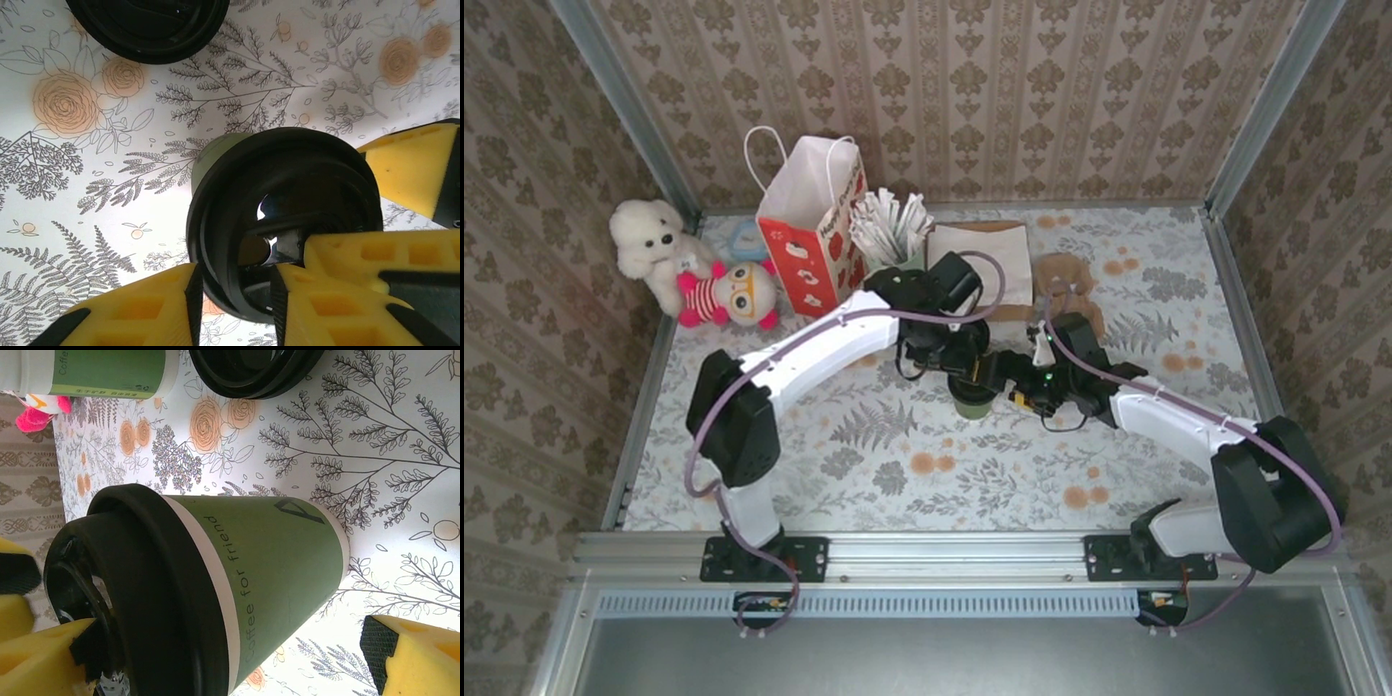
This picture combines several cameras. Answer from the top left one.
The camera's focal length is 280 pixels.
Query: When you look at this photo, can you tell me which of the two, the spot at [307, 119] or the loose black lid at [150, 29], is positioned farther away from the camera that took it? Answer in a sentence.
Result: Between the loose black lid at [150, 29] and the spot at [307, 119], the one that lies farther from the camera is the spot at [307, 119].
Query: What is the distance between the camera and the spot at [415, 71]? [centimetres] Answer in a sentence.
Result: From the viewpoint of this photo, the spot at [415, 71] is 24.2 cm away.
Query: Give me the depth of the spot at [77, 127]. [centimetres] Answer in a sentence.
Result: In this image, the depth of the spot at [77, 127] is roughly 18.9 cm.
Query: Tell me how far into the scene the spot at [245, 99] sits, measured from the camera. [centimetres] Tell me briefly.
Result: The spot at [245, 99] is at a depth of 21.2 cm.
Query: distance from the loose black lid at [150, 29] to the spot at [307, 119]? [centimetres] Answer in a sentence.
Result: Between the loose black lid at [150, 29] and the spot at [307, 119], the distance is 13.3 cm.
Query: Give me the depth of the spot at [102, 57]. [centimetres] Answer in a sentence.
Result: In camera coordinates, the spot at [102, 57] has a depth of 18.3 cm.
